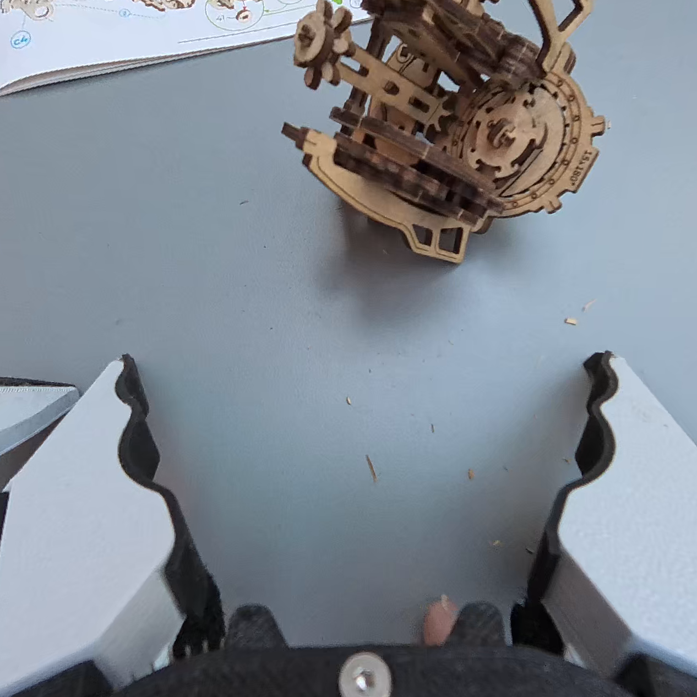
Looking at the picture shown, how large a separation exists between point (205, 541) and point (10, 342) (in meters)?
0.092

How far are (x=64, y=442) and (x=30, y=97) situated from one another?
0.510 feet

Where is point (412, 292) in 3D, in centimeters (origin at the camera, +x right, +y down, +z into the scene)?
(2.2, -1.8, 15.1)

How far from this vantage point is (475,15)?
0.111 m

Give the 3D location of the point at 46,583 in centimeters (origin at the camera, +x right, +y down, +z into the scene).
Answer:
(-4.3, 3.4, 6.5)

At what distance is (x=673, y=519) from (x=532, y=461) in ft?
0.212

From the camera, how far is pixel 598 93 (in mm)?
170

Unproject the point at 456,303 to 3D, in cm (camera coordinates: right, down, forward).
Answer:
(3.7, -1.5, 14.9)

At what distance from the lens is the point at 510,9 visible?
0.599 ft

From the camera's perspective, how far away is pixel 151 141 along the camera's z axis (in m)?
0.173

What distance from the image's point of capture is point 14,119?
7.00 inches

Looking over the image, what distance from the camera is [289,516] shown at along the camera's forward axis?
0.433ft

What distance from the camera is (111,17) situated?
18.6cm

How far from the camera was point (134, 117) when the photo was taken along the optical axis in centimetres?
17.6

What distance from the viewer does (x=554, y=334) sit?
144mm
